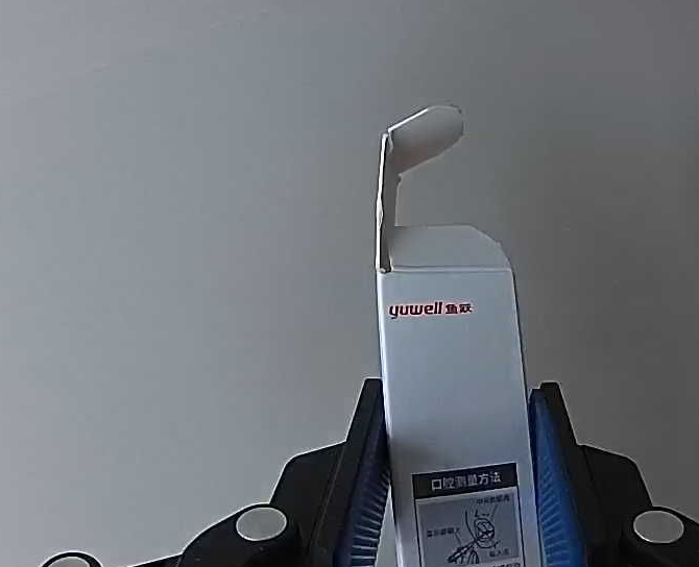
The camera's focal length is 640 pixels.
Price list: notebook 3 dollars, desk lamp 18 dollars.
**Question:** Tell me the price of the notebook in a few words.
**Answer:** 3 dollars

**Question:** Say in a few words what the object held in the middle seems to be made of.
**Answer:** Thin cardboard

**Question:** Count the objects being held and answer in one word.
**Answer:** One

**Question:** Relative to the camera, is the tall white thermometer box near x=466, y=515 nearer than the spot at x=309, y=296? Write 1 for yes and 0 for no.
**Answer:** 1

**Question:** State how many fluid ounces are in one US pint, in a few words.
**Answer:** 16 fluid ounces

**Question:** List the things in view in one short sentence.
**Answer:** A white yuwell box with its top open is held by a black and blue gripper in front of a plain grey surface.

